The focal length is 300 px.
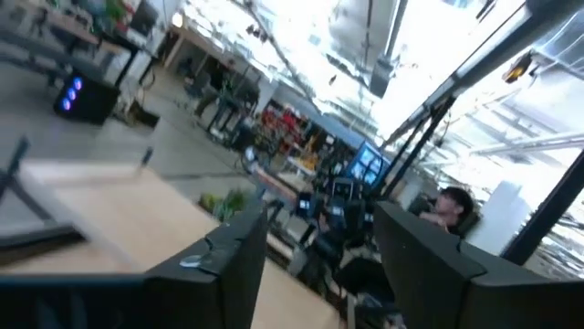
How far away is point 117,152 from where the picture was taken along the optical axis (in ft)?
10.027

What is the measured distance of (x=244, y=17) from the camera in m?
4.945

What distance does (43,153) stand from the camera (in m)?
2.255

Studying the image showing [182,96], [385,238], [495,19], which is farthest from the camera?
[182,96]

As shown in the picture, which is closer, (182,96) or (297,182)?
(297,182)

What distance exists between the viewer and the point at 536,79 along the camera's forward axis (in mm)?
2749

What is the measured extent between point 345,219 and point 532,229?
17.45 inches

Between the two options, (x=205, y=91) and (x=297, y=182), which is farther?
(x=205, y=91)

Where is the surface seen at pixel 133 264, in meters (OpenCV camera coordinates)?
(-0.158, 0.096, 0.290)

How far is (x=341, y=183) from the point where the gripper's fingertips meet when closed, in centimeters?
59.9

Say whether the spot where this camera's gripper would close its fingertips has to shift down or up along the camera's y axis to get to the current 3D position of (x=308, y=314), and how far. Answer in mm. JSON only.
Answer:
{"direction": "down", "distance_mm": 178}

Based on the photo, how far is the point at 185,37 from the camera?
517.5 cm

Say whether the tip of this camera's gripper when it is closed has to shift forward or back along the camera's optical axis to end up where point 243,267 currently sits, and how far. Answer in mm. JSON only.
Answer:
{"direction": "back", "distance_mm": 35}

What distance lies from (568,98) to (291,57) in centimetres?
364.8

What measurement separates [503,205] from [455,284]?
196.62 inches

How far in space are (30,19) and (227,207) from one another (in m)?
3.526

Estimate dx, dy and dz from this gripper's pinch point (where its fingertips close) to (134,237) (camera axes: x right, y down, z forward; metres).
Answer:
(-0.189, 0.060, 0.220)

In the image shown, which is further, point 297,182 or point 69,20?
point 69,20

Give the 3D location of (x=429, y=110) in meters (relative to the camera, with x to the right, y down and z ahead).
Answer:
(1.754, -0.734, 3.806)

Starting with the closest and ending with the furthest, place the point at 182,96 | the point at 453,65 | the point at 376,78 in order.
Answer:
the point at 453,65, the point at 376,78, the point at 182,96

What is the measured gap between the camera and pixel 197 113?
216.84 inches

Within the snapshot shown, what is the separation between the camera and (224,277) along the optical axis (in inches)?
2.44

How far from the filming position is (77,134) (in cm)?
286.1

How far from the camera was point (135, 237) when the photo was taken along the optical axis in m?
0.330

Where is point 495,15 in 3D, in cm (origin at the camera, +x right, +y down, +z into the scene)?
(165.0, -123.5, 239.4)

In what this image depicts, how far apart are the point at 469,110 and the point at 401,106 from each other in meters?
1.010

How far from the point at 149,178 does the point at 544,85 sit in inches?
139.17
